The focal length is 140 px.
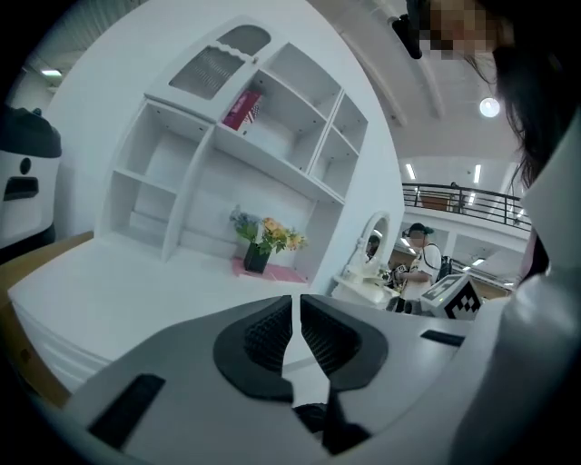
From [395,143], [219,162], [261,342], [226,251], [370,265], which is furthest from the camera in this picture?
[395,143]

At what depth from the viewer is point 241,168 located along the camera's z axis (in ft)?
2.097

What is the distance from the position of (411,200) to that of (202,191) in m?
5.656

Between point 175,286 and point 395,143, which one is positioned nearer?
point 175,286

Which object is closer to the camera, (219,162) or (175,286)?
(175,286)

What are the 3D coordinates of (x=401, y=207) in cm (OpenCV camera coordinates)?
(189.3, -40.9, 198.4)

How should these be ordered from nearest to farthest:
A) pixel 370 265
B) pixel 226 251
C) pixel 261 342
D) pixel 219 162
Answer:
pixel 261 342 < pixel 219 162 < pixel 226 251 < pixel 370 265

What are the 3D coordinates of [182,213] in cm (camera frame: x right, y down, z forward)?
(-42.2, -6.6, 44.2)

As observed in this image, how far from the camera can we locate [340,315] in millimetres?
68

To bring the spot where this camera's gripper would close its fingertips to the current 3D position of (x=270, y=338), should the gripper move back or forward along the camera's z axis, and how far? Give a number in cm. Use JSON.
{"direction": "back", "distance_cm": 3.8}

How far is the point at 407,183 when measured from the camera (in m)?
4.003

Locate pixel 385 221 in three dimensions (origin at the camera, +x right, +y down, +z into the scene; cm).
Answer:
(116.9, -12.6, 152.4)

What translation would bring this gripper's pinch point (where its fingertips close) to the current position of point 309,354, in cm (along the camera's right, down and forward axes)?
(3.6, 26.3, 16.9)

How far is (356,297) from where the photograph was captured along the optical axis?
1.024 m

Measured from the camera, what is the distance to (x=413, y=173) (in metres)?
3.719

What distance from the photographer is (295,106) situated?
1.721 ft

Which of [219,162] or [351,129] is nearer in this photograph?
[219,162]

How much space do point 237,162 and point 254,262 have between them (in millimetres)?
506

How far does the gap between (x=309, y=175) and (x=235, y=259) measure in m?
0.553

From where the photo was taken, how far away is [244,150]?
1.660ft

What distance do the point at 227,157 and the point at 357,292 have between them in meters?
1.306

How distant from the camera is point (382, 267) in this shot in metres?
1.765

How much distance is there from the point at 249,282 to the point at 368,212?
134.6cm

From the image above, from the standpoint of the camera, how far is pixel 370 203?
1.346 m

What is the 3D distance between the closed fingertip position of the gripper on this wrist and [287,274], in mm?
695

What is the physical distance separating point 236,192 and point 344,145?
25.87 inches

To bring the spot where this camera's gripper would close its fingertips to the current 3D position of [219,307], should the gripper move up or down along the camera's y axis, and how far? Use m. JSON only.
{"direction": "down", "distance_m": 0.159}
